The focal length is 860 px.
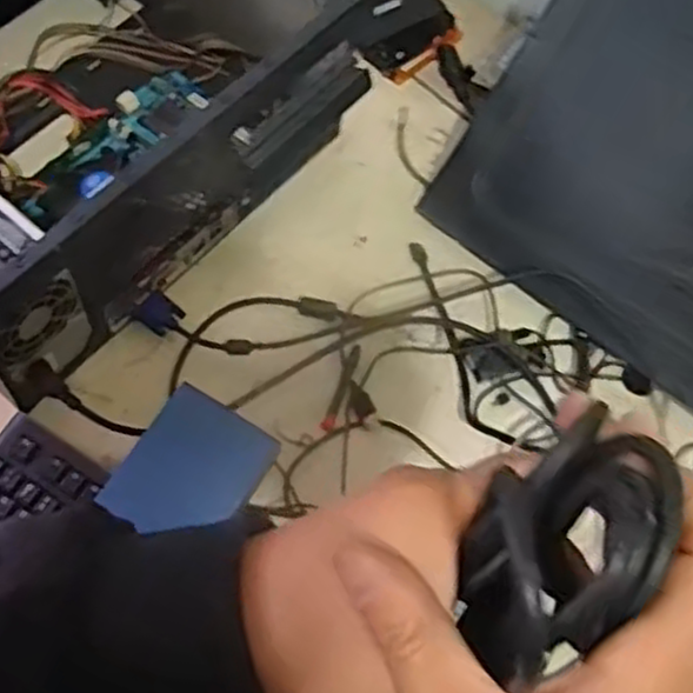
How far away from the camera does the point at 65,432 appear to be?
704 millimetres

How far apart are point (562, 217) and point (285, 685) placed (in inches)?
23.71

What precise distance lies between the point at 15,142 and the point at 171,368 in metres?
0.290

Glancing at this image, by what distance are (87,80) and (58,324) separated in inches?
12.74

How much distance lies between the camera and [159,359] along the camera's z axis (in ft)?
2.408

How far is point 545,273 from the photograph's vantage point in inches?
31.11

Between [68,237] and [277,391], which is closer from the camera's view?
[68,237]

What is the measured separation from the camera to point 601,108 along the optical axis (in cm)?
75.0

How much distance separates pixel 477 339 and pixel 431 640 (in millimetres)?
530

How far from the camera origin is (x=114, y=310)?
2.322 ft

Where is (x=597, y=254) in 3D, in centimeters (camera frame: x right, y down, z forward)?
(21.2, -8.1, 77.3)

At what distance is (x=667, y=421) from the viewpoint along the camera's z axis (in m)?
0.743

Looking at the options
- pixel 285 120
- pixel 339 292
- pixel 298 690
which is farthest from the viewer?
pixel 339 292

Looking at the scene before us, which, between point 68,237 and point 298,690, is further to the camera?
point 68,237

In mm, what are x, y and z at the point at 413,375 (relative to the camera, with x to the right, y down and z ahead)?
(54, 24, 744)

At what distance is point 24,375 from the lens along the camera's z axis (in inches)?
26.01

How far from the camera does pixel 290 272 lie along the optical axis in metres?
0.785

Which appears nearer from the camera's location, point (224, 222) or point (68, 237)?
point (68, 237)

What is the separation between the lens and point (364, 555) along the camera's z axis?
0.799 ft

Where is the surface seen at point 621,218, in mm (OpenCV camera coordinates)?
(230, -110, 760)

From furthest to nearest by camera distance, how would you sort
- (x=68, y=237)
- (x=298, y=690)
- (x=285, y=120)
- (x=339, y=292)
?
(x=339, y=292) > (x=285, y=120) > (x=68, y=237) > (x=298, y=690)

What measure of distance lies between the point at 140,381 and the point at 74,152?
8.92 inches

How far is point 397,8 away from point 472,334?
0.345 meters
